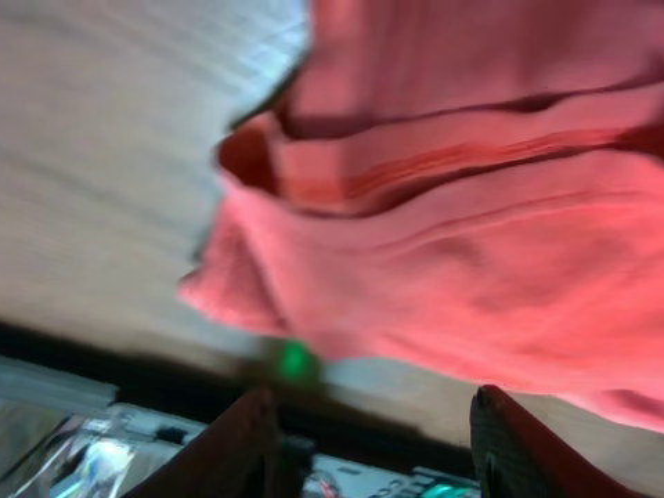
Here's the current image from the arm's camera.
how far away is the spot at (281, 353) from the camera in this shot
About 10.4in
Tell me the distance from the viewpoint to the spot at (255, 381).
About 11.4in
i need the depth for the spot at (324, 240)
About 6.6in
